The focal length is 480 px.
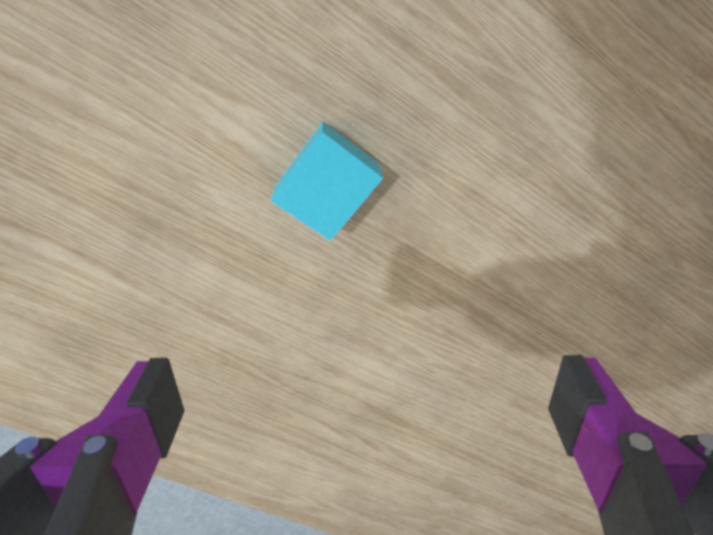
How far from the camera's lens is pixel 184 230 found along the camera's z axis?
30.2 cm

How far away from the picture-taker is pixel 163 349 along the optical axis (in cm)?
34.9

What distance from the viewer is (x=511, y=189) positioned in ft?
0.977

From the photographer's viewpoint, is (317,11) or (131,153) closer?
(317,11)

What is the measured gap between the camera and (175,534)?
189.4 centimetres

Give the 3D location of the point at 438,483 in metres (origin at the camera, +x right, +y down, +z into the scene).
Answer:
(0.075, 0.198, 0.440)

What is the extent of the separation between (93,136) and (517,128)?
0.798ft

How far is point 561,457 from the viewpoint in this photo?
1.409 ft

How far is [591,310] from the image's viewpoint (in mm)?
348

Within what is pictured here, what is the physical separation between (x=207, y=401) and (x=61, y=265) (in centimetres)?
14.6

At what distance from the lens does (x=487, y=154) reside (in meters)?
0.286

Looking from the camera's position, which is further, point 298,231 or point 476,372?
point 476,372

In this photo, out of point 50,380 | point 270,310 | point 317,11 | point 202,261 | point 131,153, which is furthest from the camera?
point 50,380

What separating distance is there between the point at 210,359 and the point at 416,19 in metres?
0.265

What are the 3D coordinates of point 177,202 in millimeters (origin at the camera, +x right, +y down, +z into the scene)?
(-109, -40, 293)

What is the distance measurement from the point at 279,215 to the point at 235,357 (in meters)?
0.121

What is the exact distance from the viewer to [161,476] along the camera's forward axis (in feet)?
1.373

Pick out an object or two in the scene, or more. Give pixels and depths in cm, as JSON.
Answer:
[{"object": "block", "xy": [327, 182], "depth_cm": 26.5}]
